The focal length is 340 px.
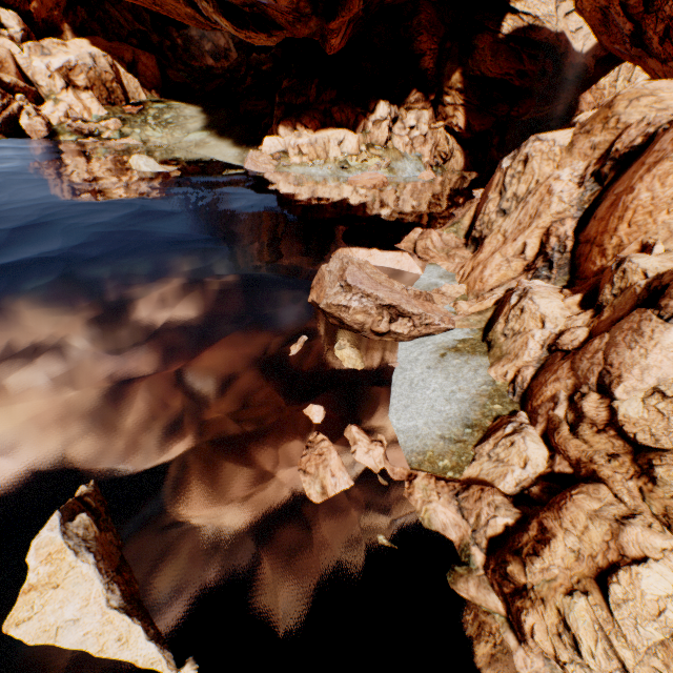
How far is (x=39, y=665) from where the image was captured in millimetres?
5160

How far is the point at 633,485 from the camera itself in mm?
5887

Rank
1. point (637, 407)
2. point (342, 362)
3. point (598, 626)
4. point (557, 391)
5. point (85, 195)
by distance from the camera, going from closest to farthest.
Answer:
point (598, 626) < point (637, 407) < point (557, 391) < point (342, 362) < point (85, 195)

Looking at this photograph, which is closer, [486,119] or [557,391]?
[557,391]

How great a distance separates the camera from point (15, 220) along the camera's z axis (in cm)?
1847

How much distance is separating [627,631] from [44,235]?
81.3ft

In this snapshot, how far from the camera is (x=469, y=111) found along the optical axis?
134 ft

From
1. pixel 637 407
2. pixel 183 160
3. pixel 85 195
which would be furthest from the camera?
pixel 183 160

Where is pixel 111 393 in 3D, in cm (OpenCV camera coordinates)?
(-633, 162, 948)

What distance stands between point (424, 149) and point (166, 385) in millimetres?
42997

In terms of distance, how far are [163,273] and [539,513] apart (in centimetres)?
1590

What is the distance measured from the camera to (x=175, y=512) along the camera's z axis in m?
7.10

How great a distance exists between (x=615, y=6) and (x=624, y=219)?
25.3m

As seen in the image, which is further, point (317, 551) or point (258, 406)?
point (258, 406)

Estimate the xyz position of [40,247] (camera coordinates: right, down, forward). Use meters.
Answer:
(-14.23, -4.27, 16.17)

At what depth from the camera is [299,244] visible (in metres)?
19.5

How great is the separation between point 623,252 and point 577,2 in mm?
32031

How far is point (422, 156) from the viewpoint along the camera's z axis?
137ft

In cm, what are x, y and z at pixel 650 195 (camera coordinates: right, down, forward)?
(847, -382, 908)

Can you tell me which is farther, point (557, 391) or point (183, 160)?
point (183, 160)

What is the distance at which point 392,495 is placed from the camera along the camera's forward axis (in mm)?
7855

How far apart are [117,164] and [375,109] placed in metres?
27.6

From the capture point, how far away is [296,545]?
6.82 m
